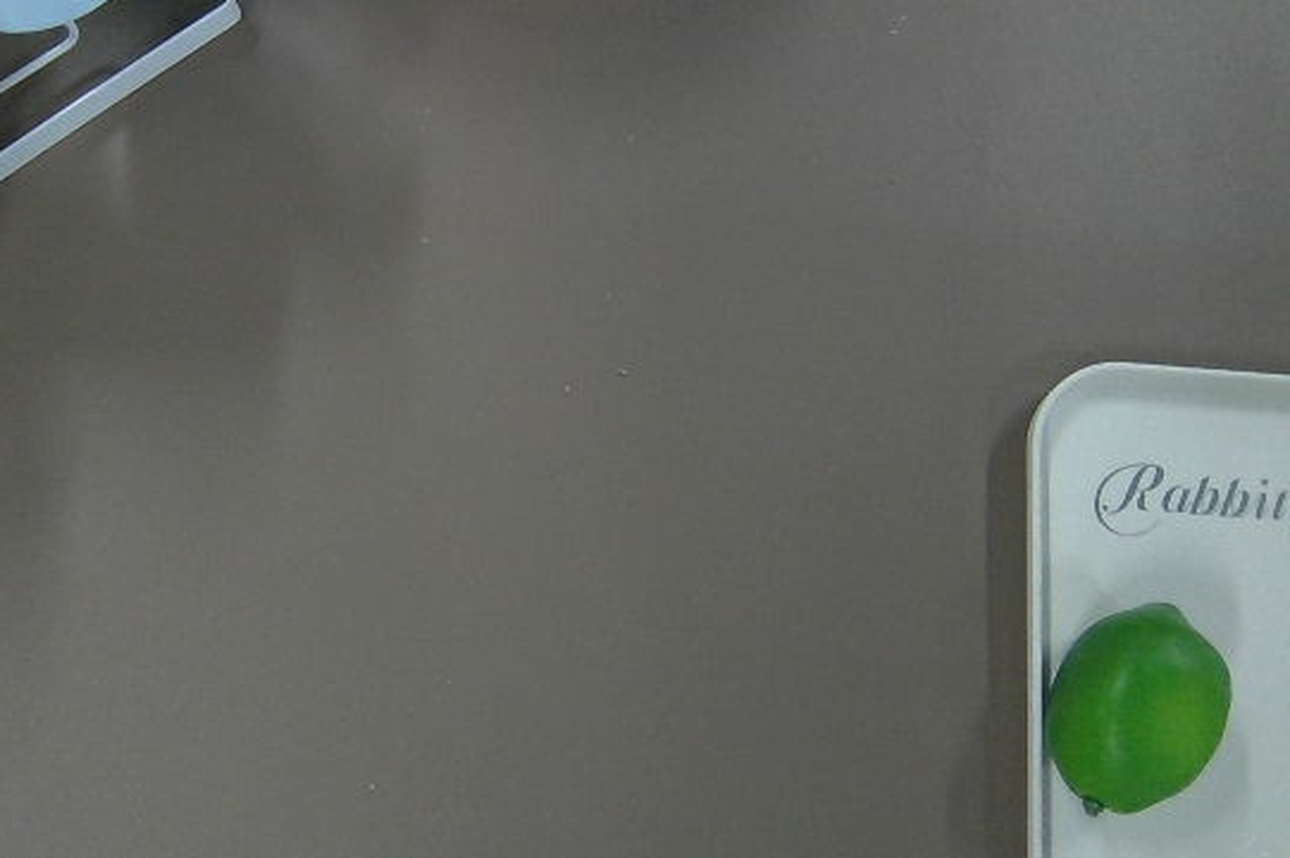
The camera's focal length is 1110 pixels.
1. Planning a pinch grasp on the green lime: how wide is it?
Probably around 6.5 cm.
